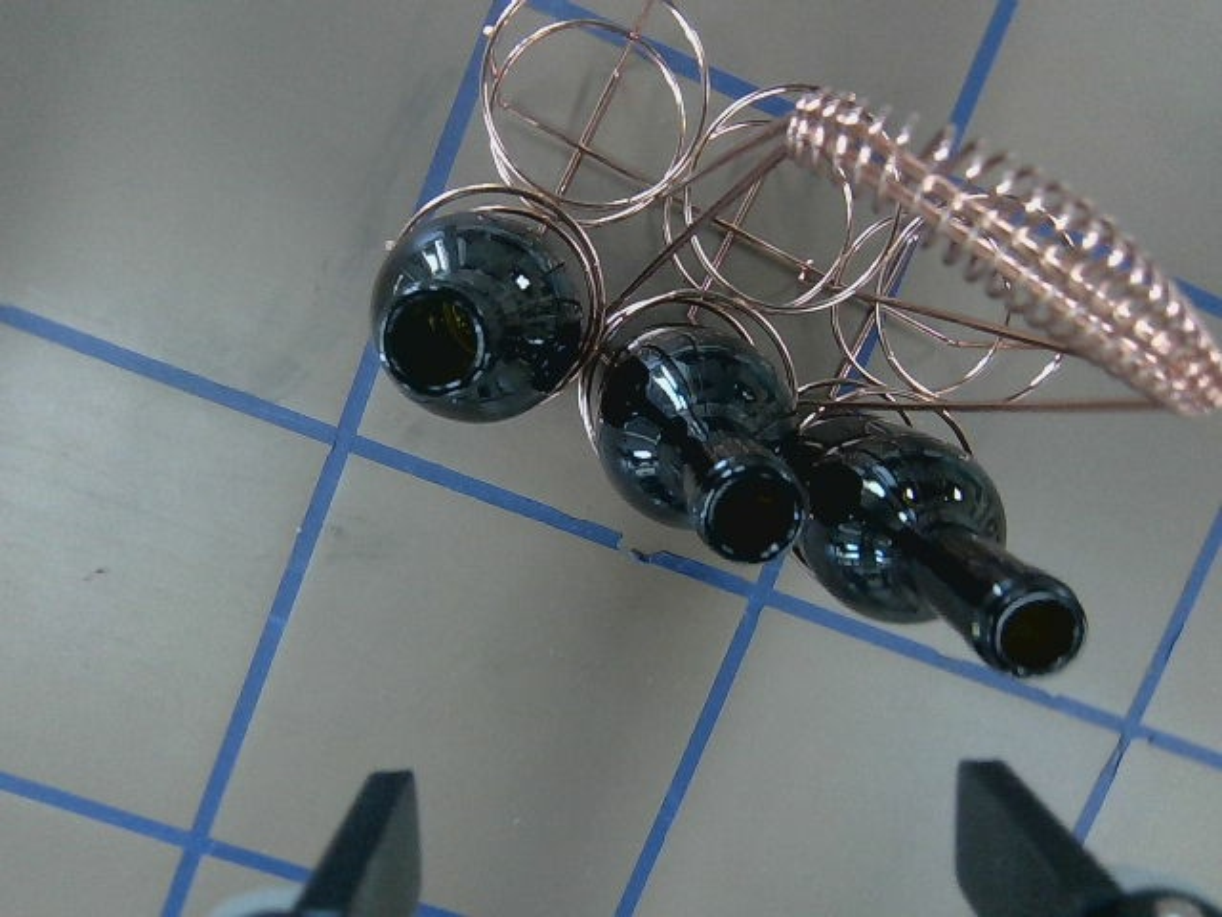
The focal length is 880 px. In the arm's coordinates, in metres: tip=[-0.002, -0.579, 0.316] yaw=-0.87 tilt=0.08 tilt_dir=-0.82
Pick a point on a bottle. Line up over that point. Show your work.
Bottle: pixel (902, 539)
Where the gripper would land: (595, 516)
Offset right in the image ≈ 0.093 m
Offset up in the image ≈ 0.019 m (as if seen from straight overhead; perspective puts the point's pixel below the landing spot)
Image right, in the arm's axes = (cos(yaw), sin(yaw)) = (cos(-0.87), sin(-0.87)) = (0.645, -0.764)
Image up, in the arm's axes = (-sin(yaw), cos(yaw)) = (0.764, 0.645)
Move = offset right * image right + offset up * image up = 0.093 * (0.645, -0.764) + 0.019 * (0.764, 0.645) = (0.075, -0.059) m
Target = tip + move = (-0.002, -0.579) + (0.075, -0.059) = (0.073, -0.638) m
Length of the move = sqrt(0.075^2 + (-0.059)^2) = 0.095 m
Lined up already (within 0.02 m)? 0.095 >= 0.02, so no
